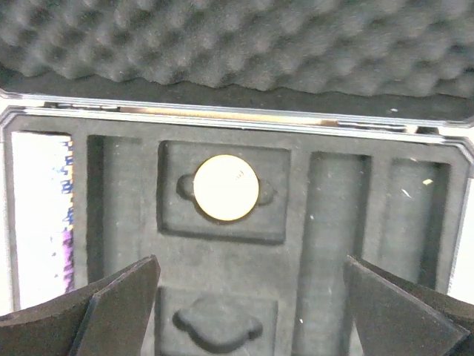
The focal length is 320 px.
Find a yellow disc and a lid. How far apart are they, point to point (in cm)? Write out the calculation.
Yellow disc: at (227, 181), depth ≈ 23.6 cm
Lid: at (423, 63), depth ≈ 18.9 cm
Offset across the image ≈ 13.9 cm
Depth offset = 23.6 - 18.9 = 4.7 cm
Straight-line distance = √(offset across the image² + depth offset²) = √(13.9² + 4.7²) = 14.7 cm
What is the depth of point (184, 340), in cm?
25.7
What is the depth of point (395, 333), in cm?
9.4
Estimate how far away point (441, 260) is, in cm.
21.8
